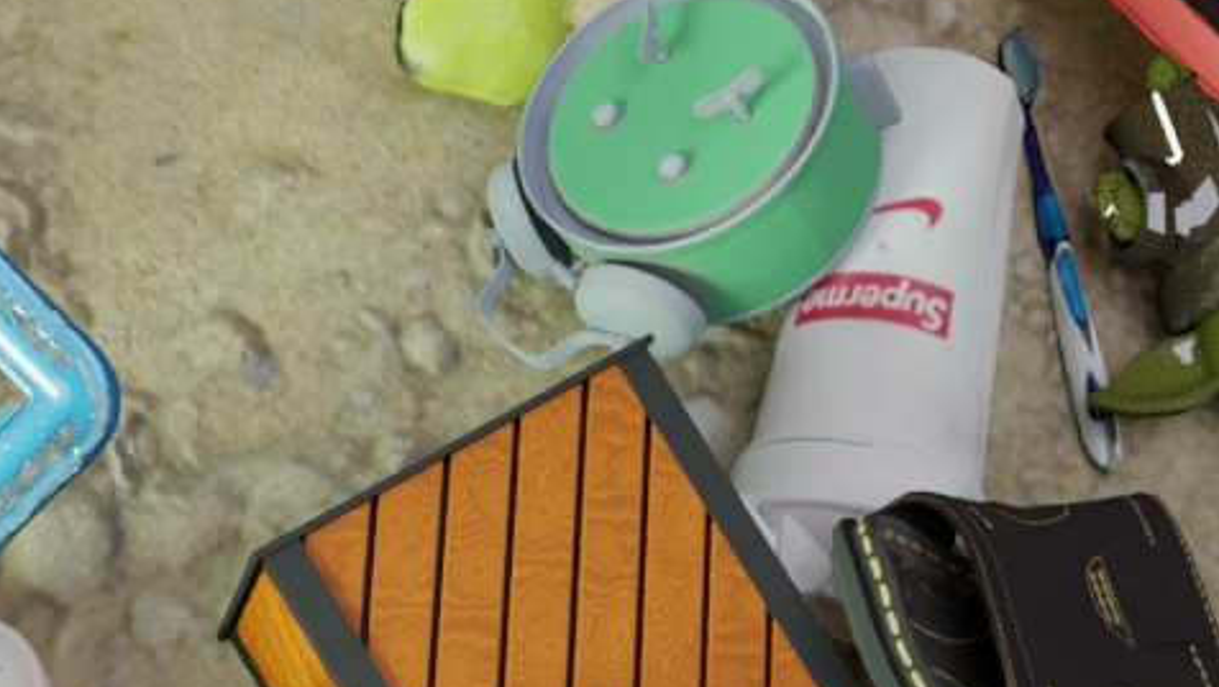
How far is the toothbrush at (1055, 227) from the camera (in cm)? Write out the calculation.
Edges: (1016, 27), (1105, 473)
Real size parallel to the image plane ≈ 18.3 cm
Size in pixels = √((1105 − 1016)² + (473 − 27)²) = 455 px
Focal length ≈ 2350 px
Depth = focal length × real size ÷ size in pixels = 2350 × 18.3 ÷ 455 = 94.5 cm
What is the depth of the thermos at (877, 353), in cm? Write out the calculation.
Edges: (986, 60), (813, 597)
Real size parallel to the image plane ≈ 20.9 cm
Size in pixels = √((986 − 813)² + (597 − 60)²) = 564 px
Depth = focal length × real size ÷ size in pixels = 2350 × 20.9 ÷ 564 = 87.1 cm
